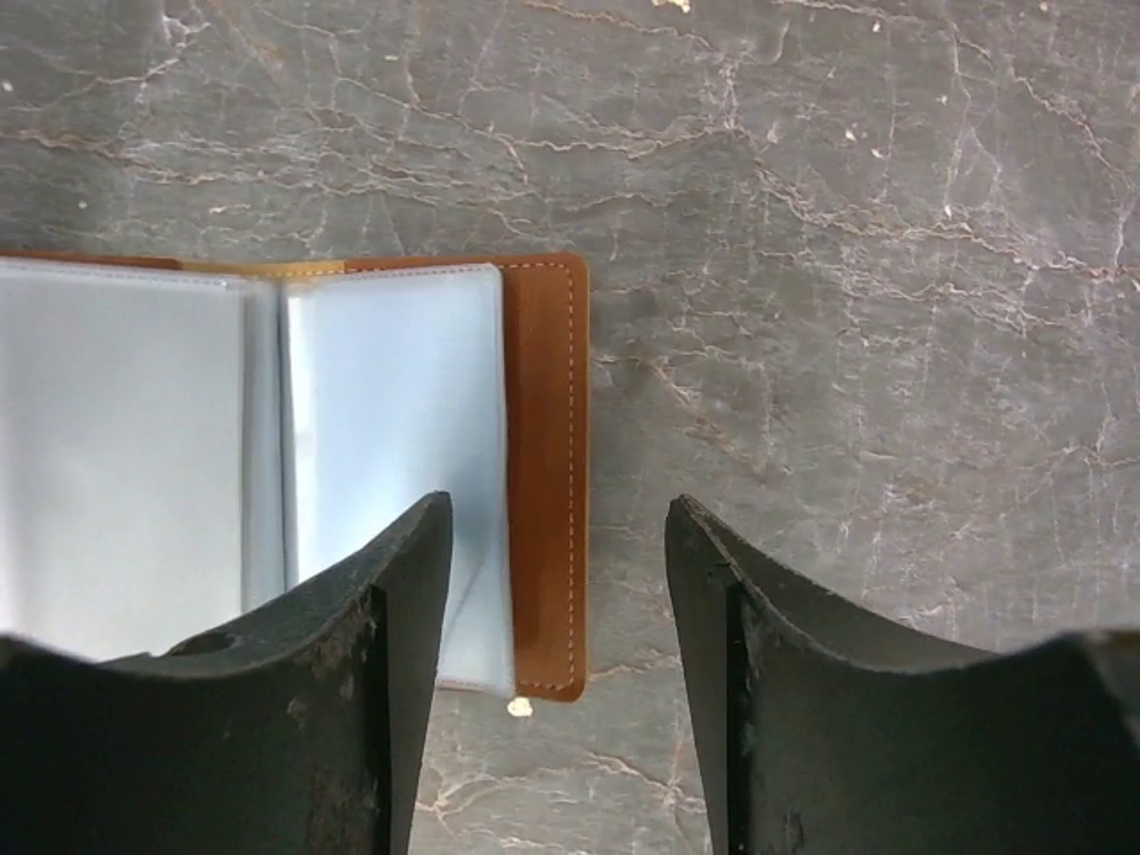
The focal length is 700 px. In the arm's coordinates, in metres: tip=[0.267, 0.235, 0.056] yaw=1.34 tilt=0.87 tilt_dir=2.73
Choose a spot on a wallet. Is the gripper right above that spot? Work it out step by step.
Wallet: pixel (291, 401)
Going straight down, the gripper lands at: (523, 487)
Offset right in the image ≈ -0.058 m
Offset up in the image ≈ 0.024 m
Image right, in the arm's axes = (cos(yaw), sin(yaw)) = (cos(1.34), sin(1.34)) = (0.229, 0.973)
Image up, in the arm's axes = (-sin(yaw), cos(yaw)) = (-0.973, 0.229)
Move = offset right × image right + offset up × image up = -0.058 × (0.229, 0.973) + 0.024 × (-0.973, 0.229) = (-0.037, -0.051) m
New position = tip + move = (0.267, 0.235) + (-0.037, -0.051) = (0.230, 0.184) m
Length of the move = √((-0.037)² + (-0.051)²) = 0.063 m
Lined up (within 0.02 m)? 0.063 ≥ 0.02, so no
